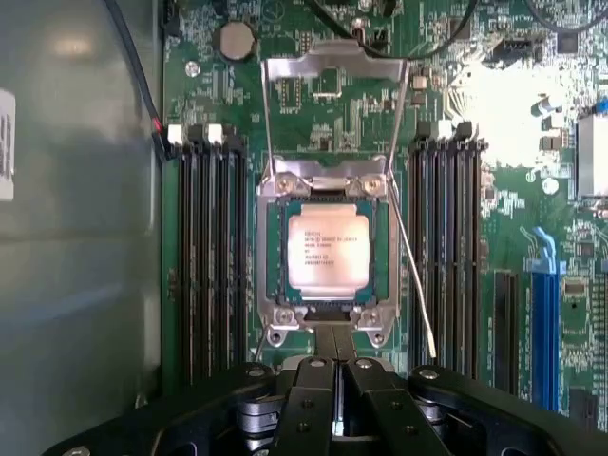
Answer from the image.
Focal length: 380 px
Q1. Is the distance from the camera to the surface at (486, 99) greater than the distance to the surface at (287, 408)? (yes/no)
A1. Yes

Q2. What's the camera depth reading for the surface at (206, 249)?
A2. 20.3 centimetres

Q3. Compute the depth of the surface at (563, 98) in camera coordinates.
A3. 20.1 centimetres

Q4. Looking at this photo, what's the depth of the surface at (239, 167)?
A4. 20.1 centimetres

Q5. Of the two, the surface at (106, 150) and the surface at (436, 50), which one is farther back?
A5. The surface at (436, 50)

